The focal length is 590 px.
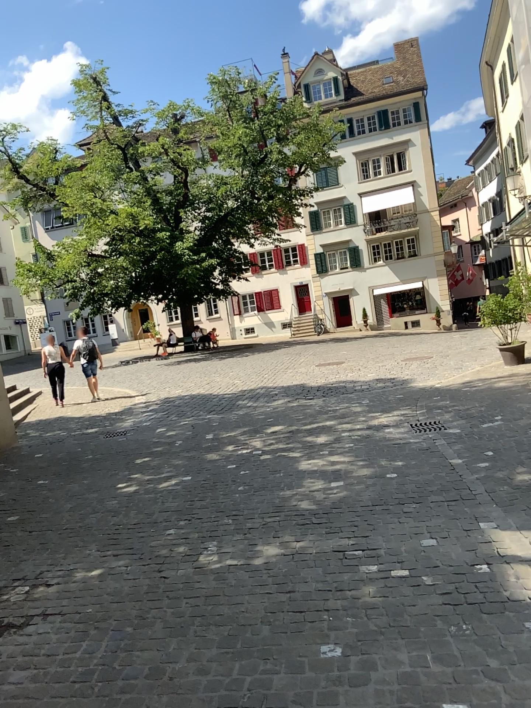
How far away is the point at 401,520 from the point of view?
4.01 meters

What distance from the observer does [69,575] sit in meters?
3.72

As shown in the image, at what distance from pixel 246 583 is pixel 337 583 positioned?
514mm

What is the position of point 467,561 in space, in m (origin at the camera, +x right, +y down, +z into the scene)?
(1.11, 1.16, 3.27)

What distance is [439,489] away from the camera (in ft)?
14.8

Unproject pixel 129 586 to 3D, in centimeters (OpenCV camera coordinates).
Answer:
(-80, 137, 346)

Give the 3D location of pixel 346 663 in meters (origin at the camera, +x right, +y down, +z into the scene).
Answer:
(0.33, 1.31, 2.47)

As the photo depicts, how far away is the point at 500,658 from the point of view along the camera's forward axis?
2.38 meters

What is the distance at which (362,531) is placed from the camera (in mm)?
3891

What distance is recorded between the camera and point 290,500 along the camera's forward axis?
4691 millimetres

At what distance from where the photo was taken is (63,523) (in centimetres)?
476

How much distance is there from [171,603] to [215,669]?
702 mm

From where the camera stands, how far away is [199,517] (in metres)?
4.55

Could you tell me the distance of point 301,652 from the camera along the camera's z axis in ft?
8.50
